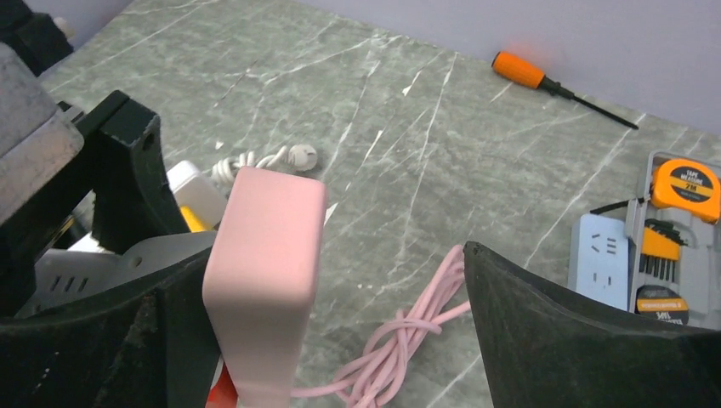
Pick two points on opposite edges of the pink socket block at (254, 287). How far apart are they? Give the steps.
Real span ≈ 2.8 cm
Edge pixels: (204, 277), (313, 300)
Span in pixels = √((313 - 204)² + (300 - 277)²) = 111 px
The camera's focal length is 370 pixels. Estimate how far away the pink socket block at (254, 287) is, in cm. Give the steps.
Distance from the camera = focal length × real span / span in pixels = 370 × 2.8 / 111 = 9.3 cm
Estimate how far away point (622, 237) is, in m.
0.354
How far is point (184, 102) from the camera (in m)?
0.508
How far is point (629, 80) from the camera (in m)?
0.423
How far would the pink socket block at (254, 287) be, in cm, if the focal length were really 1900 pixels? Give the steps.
Distance from the camera = focal length × real span / span in pixels = 1900 × 2.8 / 111 = 47.9 cm
